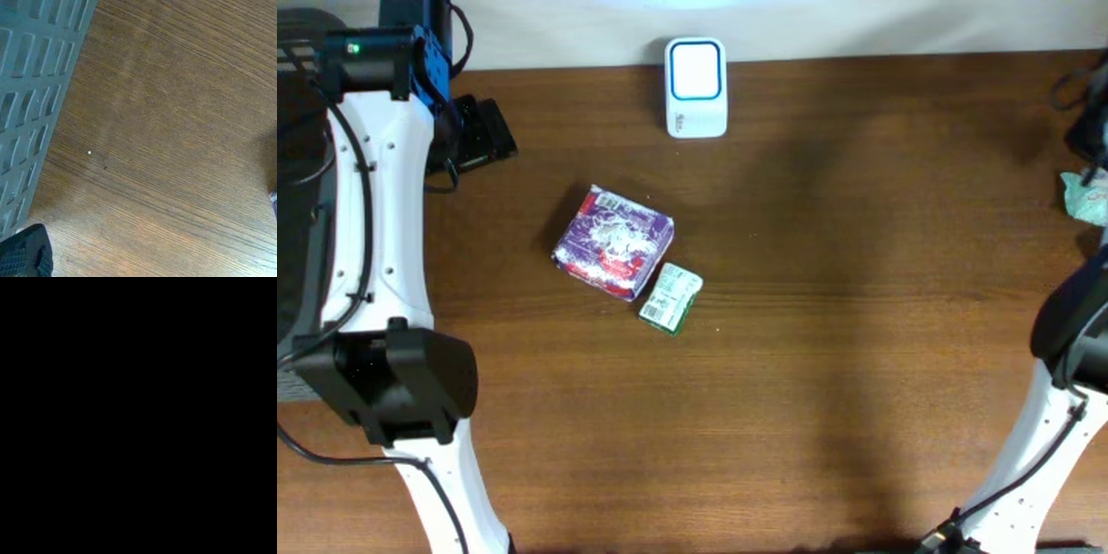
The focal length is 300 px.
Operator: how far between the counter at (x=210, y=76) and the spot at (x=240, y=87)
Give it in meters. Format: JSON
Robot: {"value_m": 0.030}
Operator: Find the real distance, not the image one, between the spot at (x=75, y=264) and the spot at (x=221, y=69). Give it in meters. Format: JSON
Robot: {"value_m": 0.260}
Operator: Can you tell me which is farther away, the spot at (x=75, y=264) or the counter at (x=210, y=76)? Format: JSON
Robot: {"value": "spot at (x=75, y=264)"}
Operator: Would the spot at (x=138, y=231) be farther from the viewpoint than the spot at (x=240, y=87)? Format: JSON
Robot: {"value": true}
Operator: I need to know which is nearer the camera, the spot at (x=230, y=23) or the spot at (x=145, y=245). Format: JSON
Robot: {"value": "spot at (x=230, y=23)"}
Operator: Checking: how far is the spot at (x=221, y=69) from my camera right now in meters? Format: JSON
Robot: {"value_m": 0.277}
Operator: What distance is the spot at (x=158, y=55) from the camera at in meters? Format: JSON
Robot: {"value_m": 0.290}
